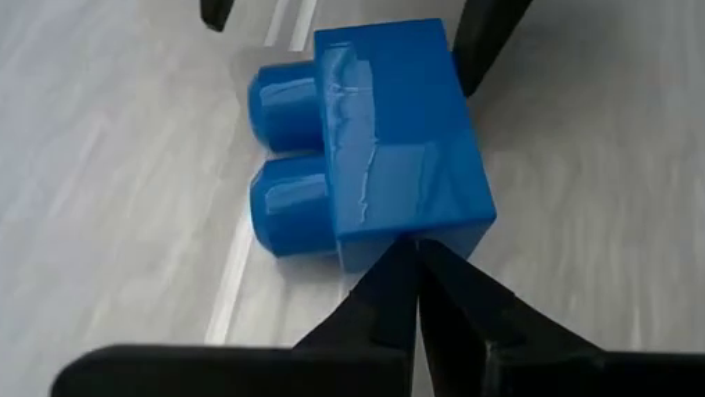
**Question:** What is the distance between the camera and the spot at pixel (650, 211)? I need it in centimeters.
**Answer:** It's roughly 13.7 cm from the lens.

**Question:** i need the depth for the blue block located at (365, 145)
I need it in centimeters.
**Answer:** Depth: 10.6 cm.

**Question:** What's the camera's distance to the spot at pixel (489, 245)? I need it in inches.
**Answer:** It's about 5.2 in away.

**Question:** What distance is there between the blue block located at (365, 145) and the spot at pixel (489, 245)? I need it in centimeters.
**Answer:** Close to 5.3 cm.

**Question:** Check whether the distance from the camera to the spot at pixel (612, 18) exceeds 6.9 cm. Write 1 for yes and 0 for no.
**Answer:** 1

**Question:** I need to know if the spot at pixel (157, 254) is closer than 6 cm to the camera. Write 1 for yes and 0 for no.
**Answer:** 0

